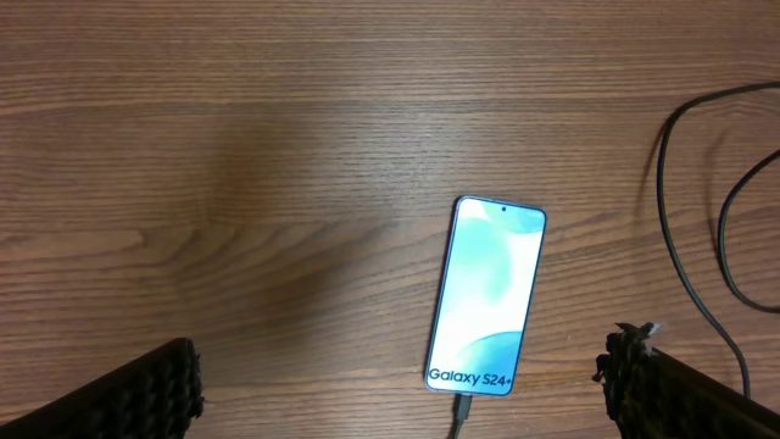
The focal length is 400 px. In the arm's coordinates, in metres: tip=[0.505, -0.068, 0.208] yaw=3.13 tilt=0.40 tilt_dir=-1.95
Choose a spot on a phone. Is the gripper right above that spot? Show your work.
Phone: pixel (496, 233)
Where the gripper would land: (347, 242)
Offset right in the picture ≈ 0.116 m
Offset up in the picture ≈ 0.007 m
Picture right, in the arm's axes = (cos(yaw), sin(yaw)) = (cos(3.13), sin(3.13)) = (-1.000, 0.012)
Picture up, in the arm's axes = (-sin(yaw), cos(yaw)) = (-0.012, -1.000)
Move = offset right × picture right + offset up × picture up = 0.116 × (-1.000, 0.012) + 0.007 × (-0.012, -1.000) = (-0.116, -0.006) m
Goal = tip + move = (0.505, -0.068) + (-0.116, -0.006) = (0.389, -0.074) m
Length of the move = √((-0.116)² + (-0.006)²) = 0.116 m
Lined up (within 0.02 m)? 0.116 ≥ 0.02, so no
